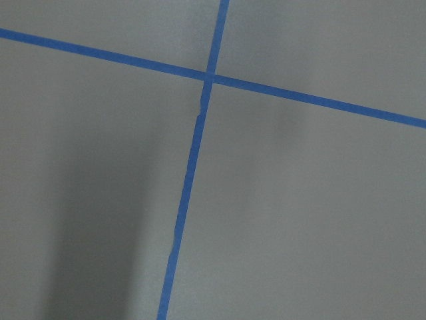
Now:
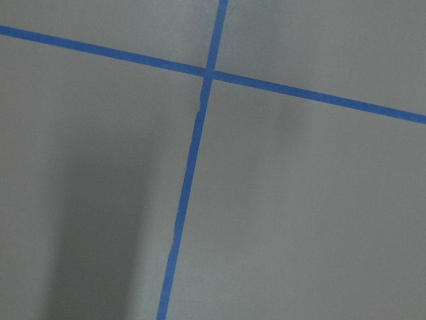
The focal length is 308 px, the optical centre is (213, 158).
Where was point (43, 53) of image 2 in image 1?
[45, 56]
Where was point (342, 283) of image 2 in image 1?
[341, 285]
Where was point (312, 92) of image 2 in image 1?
[311, 96]
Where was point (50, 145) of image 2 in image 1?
[52, 147]
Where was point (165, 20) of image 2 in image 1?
[166, 24]
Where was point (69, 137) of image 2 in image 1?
[71, 139]
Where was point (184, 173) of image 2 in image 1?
[184, 176]
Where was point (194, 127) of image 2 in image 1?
[195, 130]
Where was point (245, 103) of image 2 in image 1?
[245, 107]
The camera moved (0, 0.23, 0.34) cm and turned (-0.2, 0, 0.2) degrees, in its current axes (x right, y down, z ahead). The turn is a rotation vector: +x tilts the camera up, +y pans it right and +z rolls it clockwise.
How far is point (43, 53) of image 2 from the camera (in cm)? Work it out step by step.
Match in image 1: (45, 56)
Lens distortion: small
With the camera's turn undone = (45, 56) rotated by (0.2, 0, -0.2) degrees = (44, 55)
Shift in y = 55 - 53 = 2 px, too small to triangulate
Depth ≈ 33.4 cm
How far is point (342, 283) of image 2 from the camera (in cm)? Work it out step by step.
Match in image 1: (341, 285)
Lens distortion: small
With the camera's turn undone = (341, 285) rotated by (0.2, 0, -0.2) degrees = (341, 283)
Shift in x = 341 - 342 = -1 px, too small to triangulate
Depth ≈ 35.7 cm
